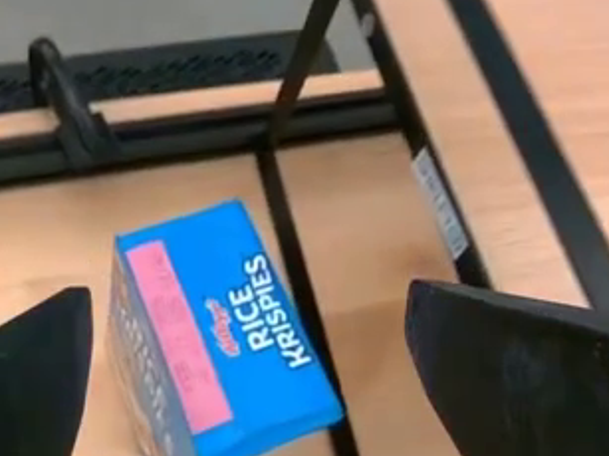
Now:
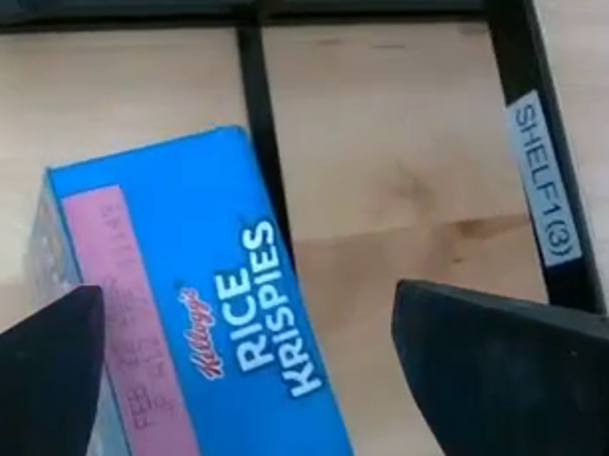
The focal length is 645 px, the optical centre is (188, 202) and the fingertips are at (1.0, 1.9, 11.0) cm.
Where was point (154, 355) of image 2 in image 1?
[192, 343]
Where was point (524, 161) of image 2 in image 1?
[429, 194]
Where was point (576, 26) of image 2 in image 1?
[450, 105]
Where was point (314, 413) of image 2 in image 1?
[306, 378]
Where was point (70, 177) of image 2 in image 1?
[130, 240]
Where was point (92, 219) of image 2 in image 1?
[145, 261]
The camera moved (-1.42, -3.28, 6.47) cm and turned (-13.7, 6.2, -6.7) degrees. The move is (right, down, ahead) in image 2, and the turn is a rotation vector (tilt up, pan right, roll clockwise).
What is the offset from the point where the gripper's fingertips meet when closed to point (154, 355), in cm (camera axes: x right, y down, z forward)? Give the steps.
In image 1: (192, 343)
Lens distortion: small
With the camera's turn undone = (192, 343) rotated by (13.7, -6.2, 6.7) degrees = (115, 183)
Shift in y = 183 - 355 = -172 px
Pixels from centre = 183 - 202 = -19 px
Depth = (focal length * move down - pixels from centre * move ahead) / shift = (645 * (-3.28) - (-19) * 6.47) / (-172) = (-2115.6 - (-122.93)) / (-172) = -1992.67 / (-172) = 11.6 cm
Right of the camera = (x - centre x) * depth / focal length = (154 - 188) * 11.6 / 645 = -0.6 cm
Down from the camera = (y - centre y) * depth / focal length = (355 - 202) * 11.6 / 645 = 2.8 cm
From the fingertips = (right, down, depth) - fingertips = (-0.6, 2.8, 11.6) - (1.0, 1.9, 11.0) = (-1.6, 0.9, 0.6) cm
Between the fingers? maybe
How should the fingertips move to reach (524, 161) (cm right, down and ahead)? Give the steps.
In image 1: (429, 194)
Lens distortion: small
With the camera's turn undone = (429, 194) rotated by (13.7, -6.2, 6.7) degrees = (366, 64)
Shift in x = 366 - 524 = -158 px
Pixels from centre = 366 - 188 = 178 px
Depth = (focal length * move right - pixels from centre * move ahead) / shift = (645 * (-1.42) - 178 * 6.47) / (-158) = (-915.9 - 1151.66) / (-158) = -2067.56 / (-158) = 13.1 cm
Right of the camera = (x - centre x) * depth / focal length = (524 - 188) * 13.1 / 645 = 6.8 cm
Down from the camera = (y - centre y) * depth / focal length = (161 - 202) * 13.1 / 645 = -0.8 cm
From the fingertips = (right, down, depth) - fingertips = (6.8, -0.8, 13.1) - (1.0, 1.9, 11.0) = (5.8, -2.7, 2.1) cm
Between the fingers? no
